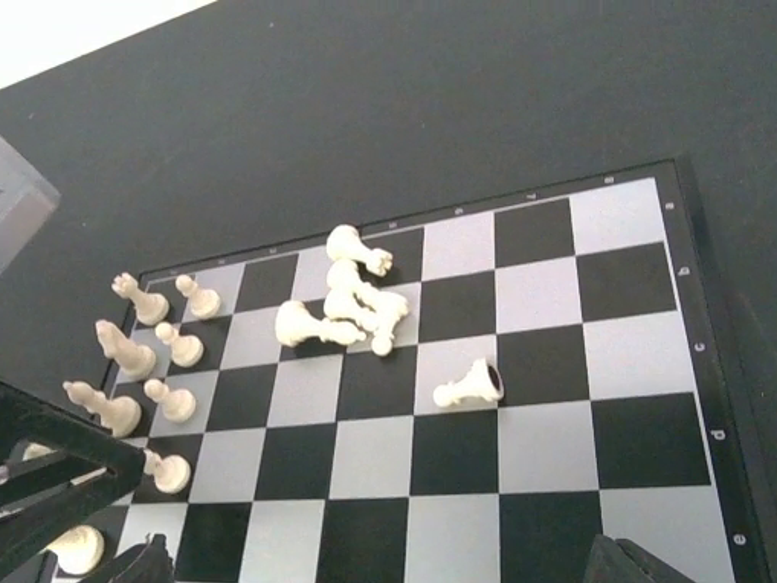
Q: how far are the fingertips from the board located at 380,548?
11.3 centimetres.
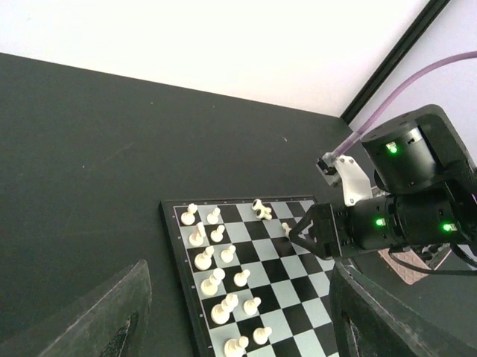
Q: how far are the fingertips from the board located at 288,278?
30.6 centimetres.
